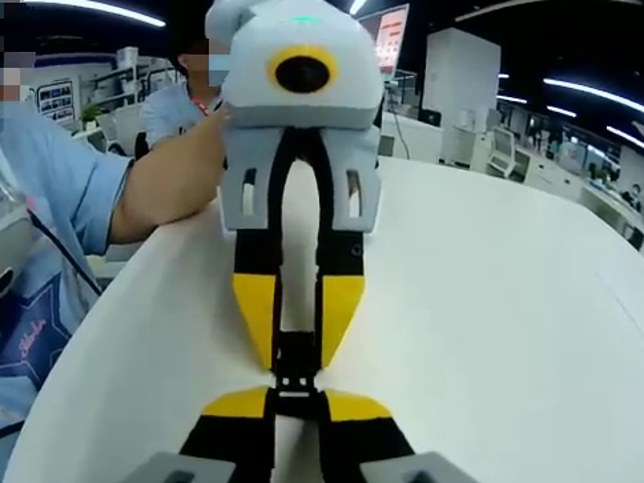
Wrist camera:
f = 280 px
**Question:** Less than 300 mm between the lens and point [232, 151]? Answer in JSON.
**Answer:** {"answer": true}

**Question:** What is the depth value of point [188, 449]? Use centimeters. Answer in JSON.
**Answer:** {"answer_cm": 5.5}

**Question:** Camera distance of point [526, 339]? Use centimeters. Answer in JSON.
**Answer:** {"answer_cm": 16.3}

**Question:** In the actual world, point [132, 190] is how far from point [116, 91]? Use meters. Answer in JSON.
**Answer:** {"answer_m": 4.785}

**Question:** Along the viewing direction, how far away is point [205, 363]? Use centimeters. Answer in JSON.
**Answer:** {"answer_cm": 13.3}

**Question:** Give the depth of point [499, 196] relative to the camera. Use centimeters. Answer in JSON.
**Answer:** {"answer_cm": 48.7}

